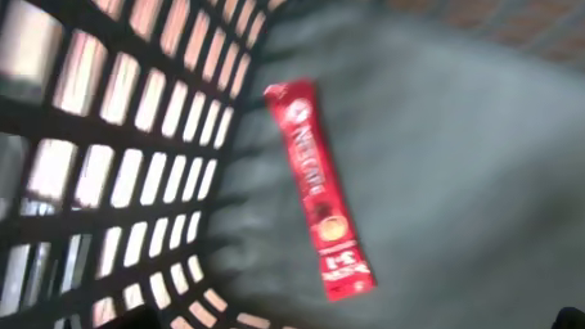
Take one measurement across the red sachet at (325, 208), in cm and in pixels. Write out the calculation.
True span: about 15.4 cm
Endpoints: (287, 83), (351, 294)
Apparent span = sqrt((351 - 287)^2 + (294 - 83)^2) = 220 px
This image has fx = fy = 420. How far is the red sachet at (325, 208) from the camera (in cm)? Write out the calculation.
Distance from the camera = focal length * true span / apparent span = 420 * 15.4 / 220 = 29.4 cm
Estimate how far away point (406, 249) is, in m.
0.302
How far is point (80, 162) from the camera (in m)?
0.147
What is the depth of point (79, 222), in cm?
15.6
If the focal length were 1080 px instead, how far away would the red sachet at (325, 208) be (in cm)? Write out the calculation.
Distance from the camera = focal length * true span / apparent span = 1080 * 15.4 / 220 = 75.6 cm
